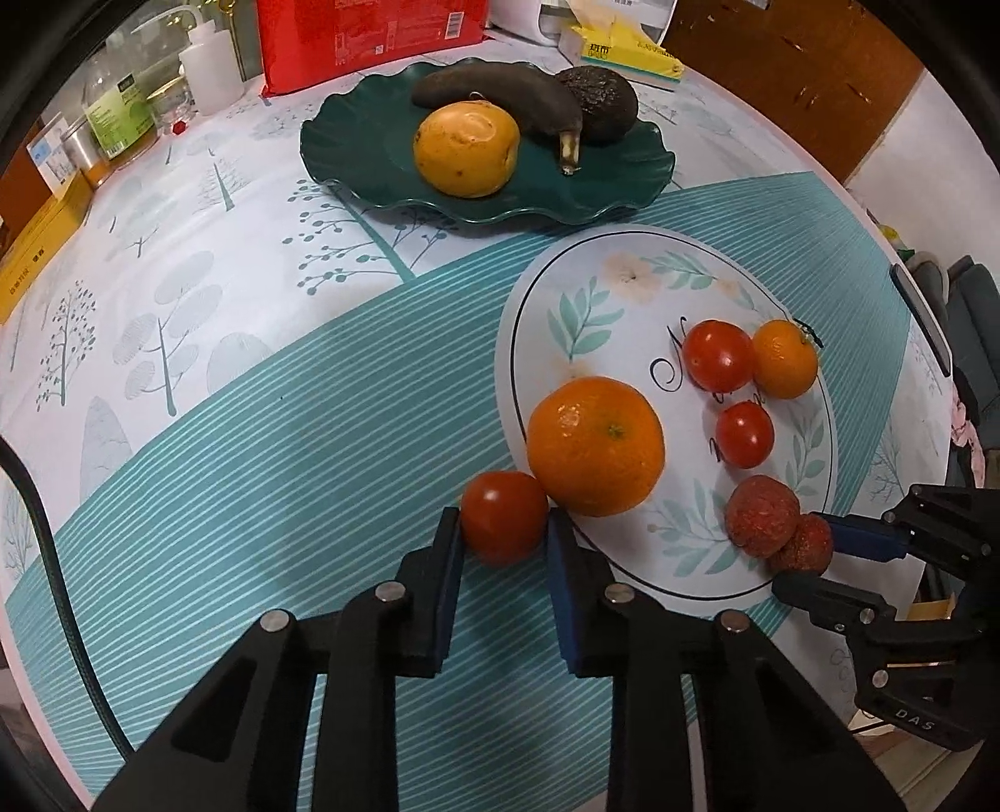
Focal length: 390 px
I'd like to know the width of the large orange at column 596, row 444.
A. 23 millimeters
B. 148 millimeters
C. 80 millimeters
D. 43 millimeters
D. 43 millimeters

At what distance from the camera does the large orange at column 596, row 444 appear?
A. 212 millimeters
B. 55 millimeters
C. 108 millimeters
C. 108 millimeters

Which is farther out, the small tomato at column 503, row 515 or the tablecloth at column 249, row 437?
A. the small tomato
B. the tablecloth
B. the tablecloth

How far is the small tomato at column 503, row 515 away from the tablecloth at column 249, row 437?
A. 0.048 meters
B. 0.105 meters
B. 0.105 meters

